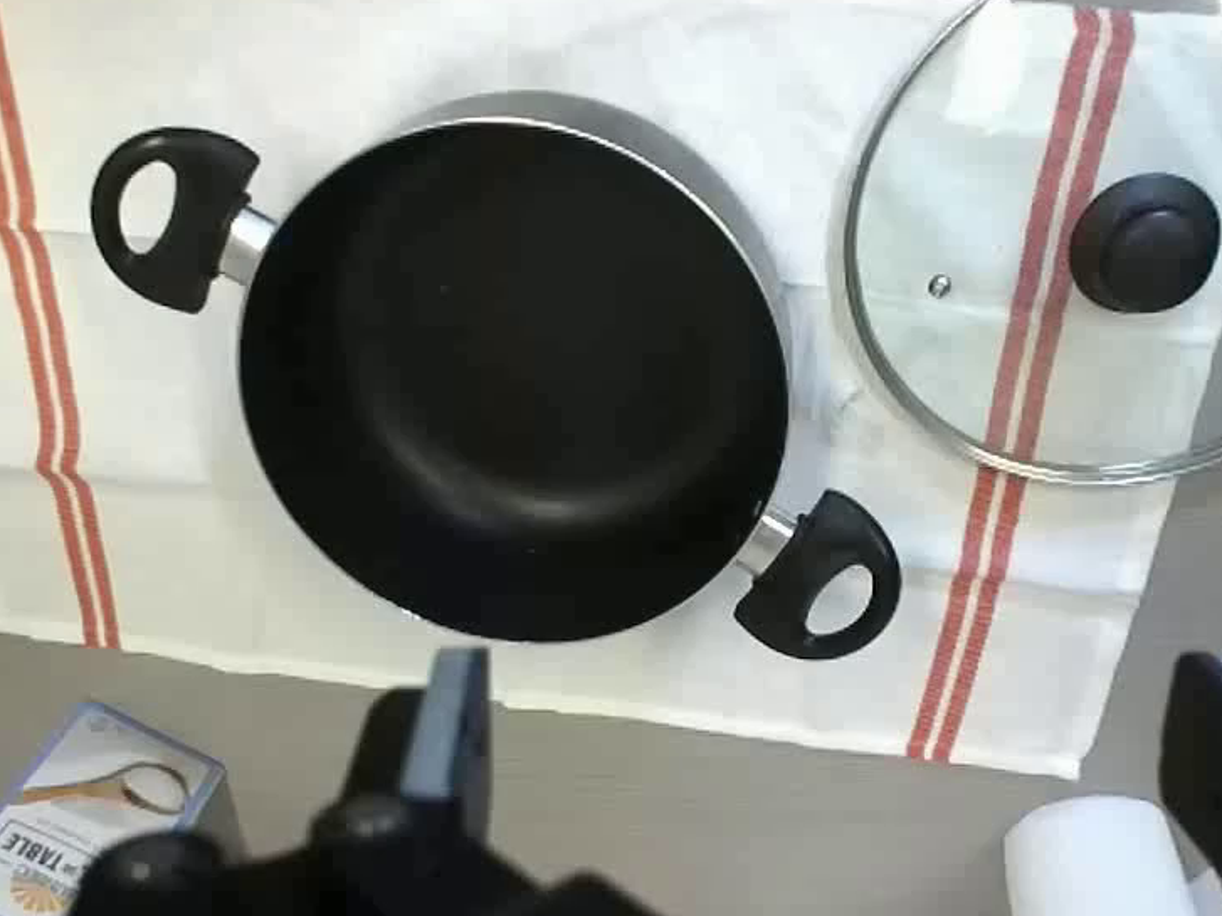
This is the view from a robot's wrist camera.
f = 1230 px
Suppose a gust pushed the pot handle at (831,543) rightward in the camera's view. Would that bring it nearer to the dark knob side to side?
yes
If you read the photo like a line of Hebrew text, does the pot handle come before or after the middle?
before
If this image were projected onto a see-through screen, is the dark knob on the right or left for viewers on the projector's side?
right
